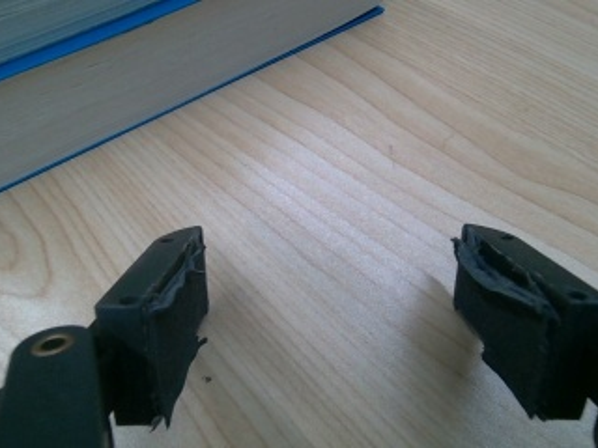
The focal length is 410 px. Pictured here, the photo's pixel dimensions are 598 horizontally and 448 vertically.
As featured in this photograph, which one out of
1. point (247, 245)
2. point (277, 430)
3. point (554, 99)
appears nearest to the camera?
point (277, 430)

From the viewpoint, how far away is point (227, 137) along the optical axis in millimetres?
136

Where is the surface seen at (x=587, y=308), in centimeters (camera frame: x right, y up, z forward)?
(4.3, -1.3, 6.0)

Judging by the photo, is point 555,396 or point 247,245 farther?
point 247,245

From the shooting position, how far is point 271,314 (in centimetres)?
10.5

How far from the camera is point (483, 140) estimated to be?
5.31 inches

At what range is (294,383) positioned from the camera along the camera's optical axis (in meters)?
0.096

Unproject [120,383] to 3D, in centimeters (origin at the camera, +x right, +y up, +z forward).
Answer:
(-2.8, -2.5, 6.4)

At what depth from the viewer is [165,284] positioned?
70 mm

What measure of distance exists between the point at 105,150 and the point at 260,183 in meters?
0.053

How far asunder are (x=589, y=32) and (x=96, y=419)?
210 millimetres

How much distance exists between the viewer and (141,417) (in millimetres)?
65

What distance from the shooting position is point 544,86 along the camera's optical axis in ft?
0.487

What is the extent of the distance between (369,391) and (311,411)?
14mm

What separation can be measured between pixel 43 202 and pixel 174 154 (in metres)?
0.041

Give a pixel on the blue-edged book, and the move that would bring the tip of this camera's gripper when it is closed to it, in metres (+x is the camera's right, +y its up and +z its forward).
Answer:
[90, 84], offset (-0.069, 0.047, 0.005)

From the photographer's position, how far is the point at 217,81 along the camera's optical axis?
0.144 m

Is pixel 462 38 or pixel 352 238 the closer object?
pixel 352 238
